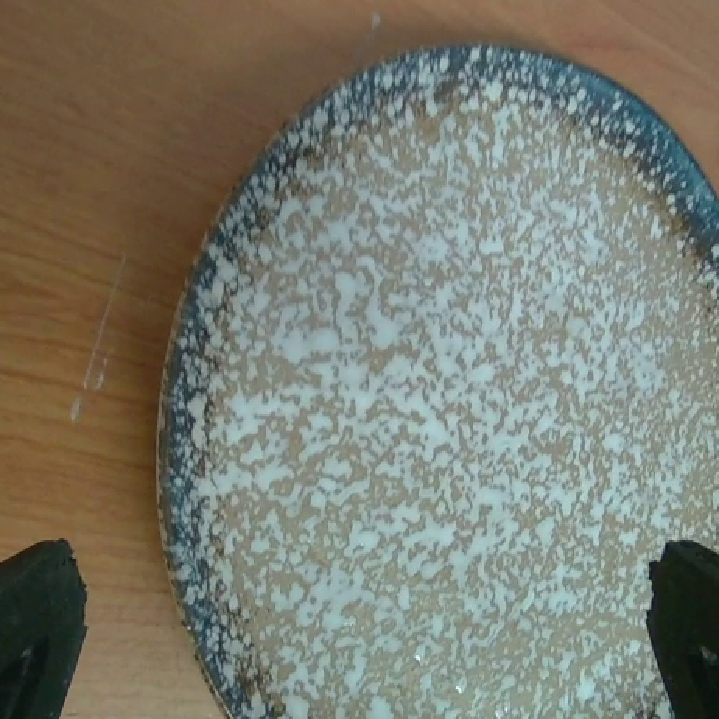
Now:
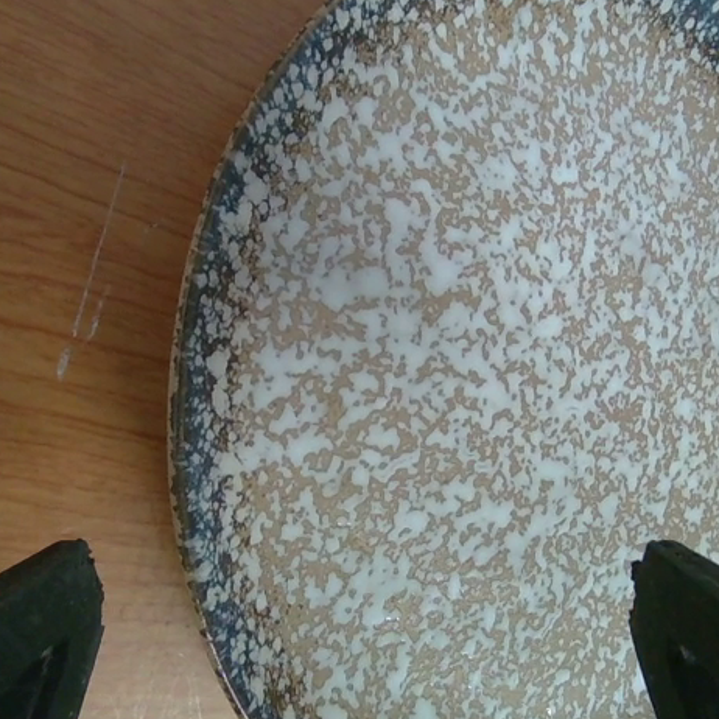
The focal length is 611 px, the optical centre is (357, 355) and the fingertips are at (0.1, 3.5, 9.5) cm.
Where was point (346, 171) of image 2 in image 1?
[301, 253]
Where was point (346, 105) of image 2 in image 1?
[299, 201]
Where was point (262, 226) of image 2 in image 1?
[232, 299]
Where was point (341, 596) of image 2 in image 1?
[303, 602]
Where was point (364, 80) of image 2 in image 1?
[314, 182]
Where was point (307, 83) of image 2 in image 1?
[266, 188]
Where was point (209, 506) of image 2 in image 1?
[189, 520]
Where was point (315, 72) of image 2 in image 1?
[272, 180]
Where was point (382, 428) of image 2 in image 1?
[336, 460]
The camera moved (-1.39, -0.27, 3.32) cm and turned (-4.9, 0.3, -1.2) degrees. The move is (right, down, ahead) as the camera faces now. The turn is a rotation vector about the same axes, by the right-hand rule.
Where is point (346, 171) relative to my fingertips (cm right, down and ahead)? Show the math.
In image 1: (301, 253)
Lens distortion: small
Corrected for the turn = (301, 253) rotated by (4.9, -0.3, 1.2) degrees = (299, 197)
Shift in x = 299 − 346 = -47 px
Pixels from centre = 299 − 357 = -58 px
Depth = (focal length × move right − pixels from centre × move ahead) ÷ shift = (611 × (-1.39) − (-58) × 3.32) ÷ (-47) = (-849.29 − (-192.56)) ÷ (-47) = -656.73 ÷ (-47) = 14.0 cm
Right of the camera = (x − centre x) × depth ÷ focal length = (346 − 357) × 14.0 ÷ 611 = -0.3 cm
Down from the camera = (y − centre y) × depth ÷ focal length = (171 − 355) × 14.0 ÷ 611 = -4.2 cm
From the fingertips = (right, down, depth) − fingertips = (-0.3, -4.2, 14.0) − (0.1, 3.5, 9.5) = (-0.4, -7.7, 4.5) cm
Between the fingers? no
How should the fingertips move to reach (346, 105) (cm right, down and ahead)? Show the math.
In image 1: (299, 201)
Lens distortion: small
Corrected for the turn = (299, 201) rotated by (4.9, -0.3, 1.2) degrees = (298, 143)
Shift in x = 298 − 346 = -48 px
Pixels from centre = 298 − 357 = -59 px
Depth = (focal length × move right − pixels from centre × move ahead) ÷ shift = (611 × (-1.39) − (-59) × 3.32) ÷ (-48) = (-849.29 − (-195.88)) ÷ (-48) = -653.41 ÷ (-48) = 13.6 cm
Right of the camera = (x − centre x) × depth ÷ focal length = (346 − 357) × 13.6 ÷ 611 = -0.2 cm
Down from the camera = (y − centre y) × depth ÷ focal length = (105 − 355) × 13.6 ÷ 611 = -5.6 cm
From the fingertips = (right, down, depth) − fingertips = (-0.2, -5.6, 13.6) − (0.1, 3.5, 9.5) = (-0.3, -9.1, 4.1) cm
Between the fingers? no
